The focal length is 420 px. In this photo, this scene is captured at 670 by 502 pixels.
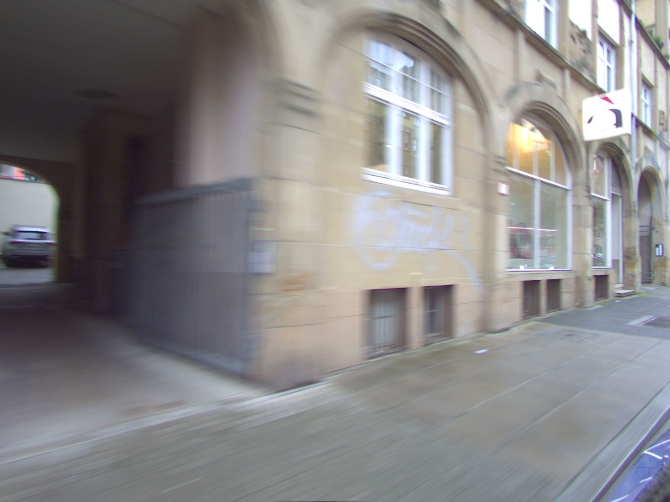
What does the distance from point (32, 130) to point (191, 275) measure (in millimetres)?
8264

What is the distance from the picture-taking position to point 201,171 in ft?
16.8

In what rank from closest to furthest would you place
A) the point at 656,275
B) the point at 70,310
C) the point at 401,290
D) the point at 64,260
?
the point at 401,290
the point at 70,310
the point at 64,260
the point at 656,275

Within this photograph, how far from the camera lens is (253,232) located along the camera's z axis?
14.6 ft

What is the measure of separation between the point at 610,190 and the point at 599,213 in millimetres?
1898

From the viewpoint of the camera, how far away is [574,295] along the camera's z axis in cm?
992

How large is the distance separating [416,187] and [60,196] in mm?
12767

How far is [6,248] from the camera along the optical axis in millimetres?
18461

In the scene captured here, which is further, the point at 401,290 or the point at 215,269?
the point at 401,290

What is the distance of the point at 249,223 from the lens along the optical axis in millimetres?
4291

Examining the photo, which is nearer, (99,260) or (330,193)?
(330,193)

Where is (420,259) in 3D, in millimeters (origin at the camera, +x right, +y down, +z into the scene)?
(1226, 110, 6022)

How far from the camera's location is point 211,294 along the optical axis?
187 inches

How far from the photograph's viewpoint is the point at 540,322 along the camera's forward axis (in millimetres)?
8011

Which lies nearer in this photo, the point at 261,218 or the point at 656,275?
the point at 261,218

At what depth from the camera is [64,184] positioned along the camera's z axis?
44.7 ft

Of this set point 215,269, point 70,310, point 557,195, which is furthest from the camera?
point 557,195

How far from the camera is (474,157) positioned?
7034mm

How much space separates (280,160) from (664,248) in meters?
17.7

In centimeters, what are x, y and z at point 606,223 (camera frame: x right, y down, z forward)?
(789, -77, 1233)

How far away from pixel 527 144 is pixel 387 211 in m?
7.49

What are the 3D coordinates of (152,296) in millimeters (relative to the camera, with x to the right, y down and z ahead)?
(-2504, 599, 5647)

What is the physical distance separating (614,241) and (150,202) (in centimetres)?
1389
